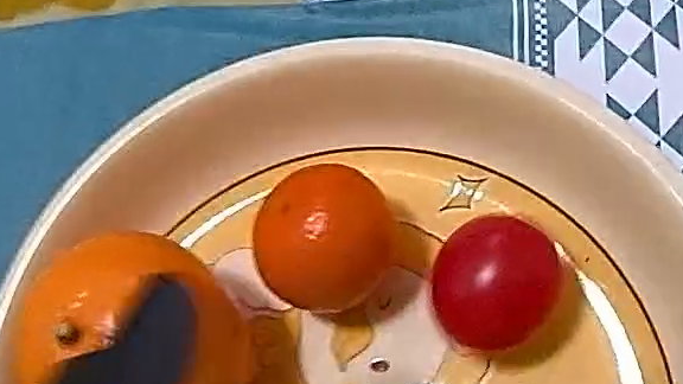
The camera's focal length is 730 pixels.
Question: If x-coordinates increased from the right edge toward the left edge, would the red tomato @ <498, 268> have a lower x-coordinate than the orange @ <326, 225>?
Answer: yes

Question: Would denying that the red tomato @ <498, 268> is to the right of the orange @ <326, 225> be a mistake?
Answer: yes

